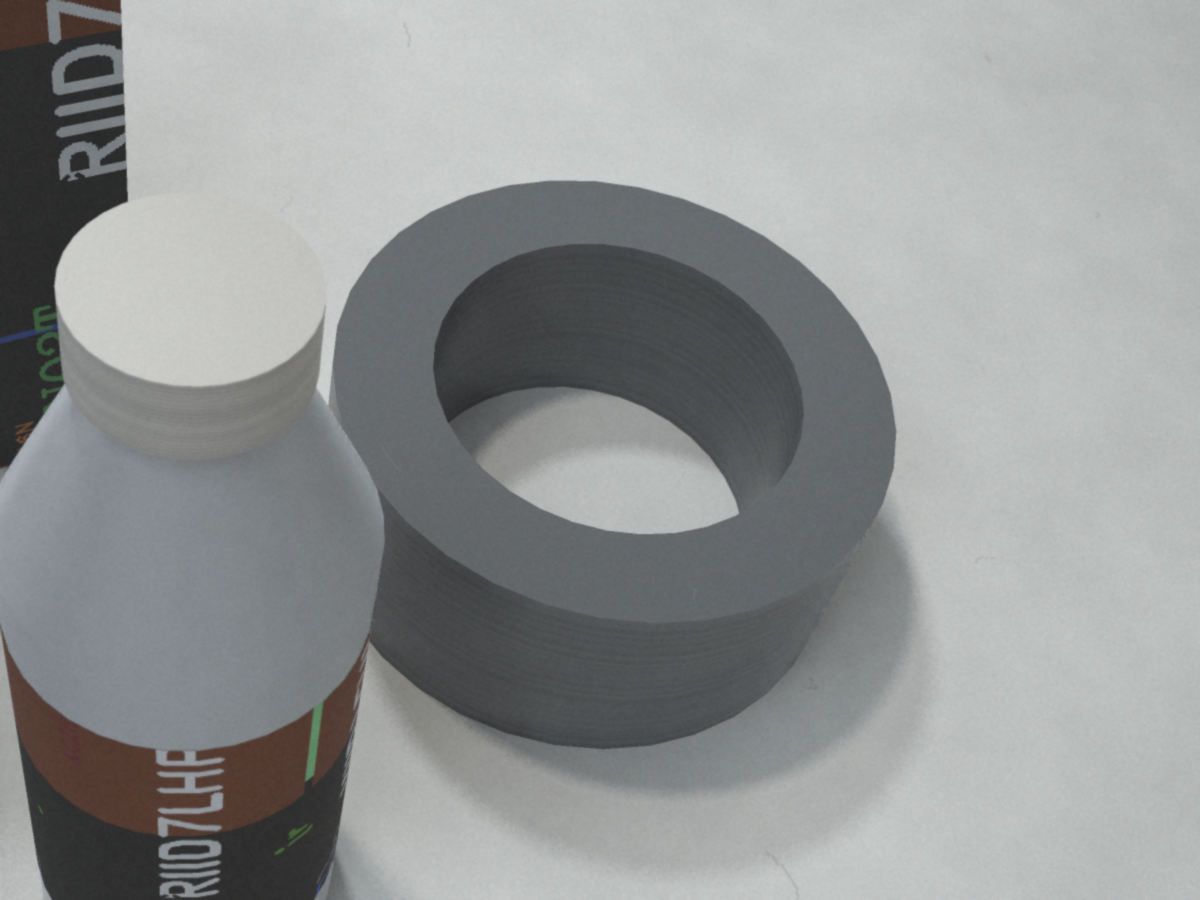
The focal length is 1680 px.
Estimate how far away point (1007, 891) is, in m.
0.338
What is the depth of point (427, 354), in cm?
33.3
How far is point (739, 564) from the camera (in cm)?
31.5
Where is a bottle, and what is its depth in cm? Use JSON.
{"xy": [187, 566], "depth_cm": 20.2}
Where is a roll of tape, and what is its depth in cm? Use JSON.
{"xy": [655, 341], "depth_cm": 38.2}
